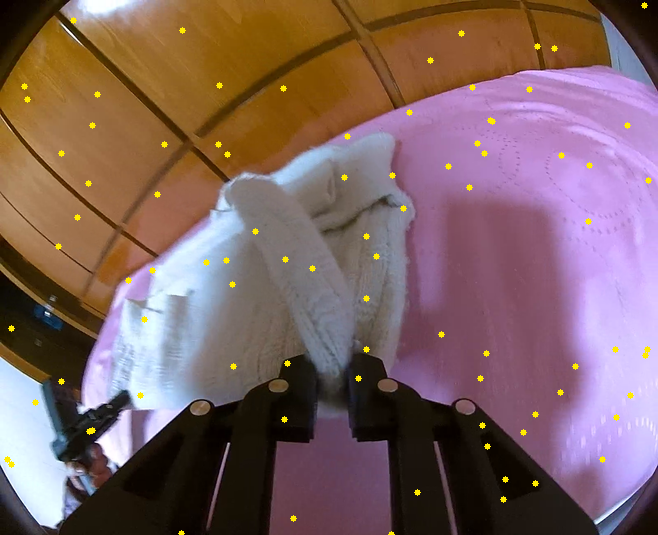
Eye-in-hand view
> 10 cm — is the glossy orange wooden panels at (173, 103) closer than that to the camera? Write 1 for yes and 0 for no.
0
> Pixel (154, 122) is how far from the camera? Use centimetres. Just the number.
34.0
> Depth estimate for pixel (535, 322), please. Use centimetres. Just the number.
10.7
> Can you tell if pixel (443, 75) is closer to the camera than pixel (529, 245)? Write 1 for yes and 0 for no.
0
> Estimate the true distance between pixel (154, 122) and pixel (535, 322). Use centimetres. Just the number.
60.3
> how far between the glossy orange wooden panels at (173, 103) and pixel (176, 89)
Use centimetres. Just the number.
3.0
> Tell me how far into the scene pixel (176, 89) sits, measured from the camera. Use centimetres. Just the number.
30.0
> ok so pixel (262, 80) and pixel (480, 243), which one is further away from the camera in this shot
pixel (262, 80)
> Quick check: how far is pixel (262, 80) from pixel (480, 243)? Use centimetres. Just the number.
40.7
